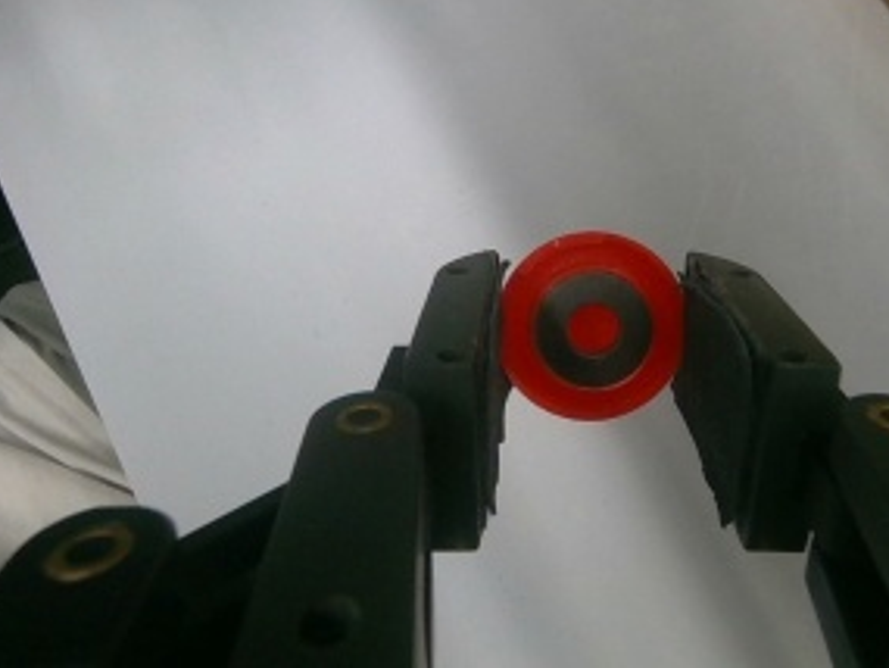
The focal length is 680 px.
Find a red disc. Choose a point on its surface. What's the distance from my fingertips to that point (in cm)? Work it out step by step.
Where the fingertips would meet: at (592, 332), depth ≈ 11.2 cm
Red disc: at (591, 254), depth ≈ 8.8 cm
Ahead = object depth - fingertip depth = 8.8 - 11.2 = -2.4 cm
Right of the fingertips ≈ -0.2 cm
Down from the fingertips ≈ -1.2 cm
Distance = √(ahead² + right² + down²) = √((-2.4)² + (-0.2)² + (-1.2)²) = 2.7 cm
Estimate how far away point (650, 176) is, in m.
0.212
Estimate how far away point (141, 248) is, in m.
0.215
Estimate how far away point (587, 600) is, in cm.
19.0
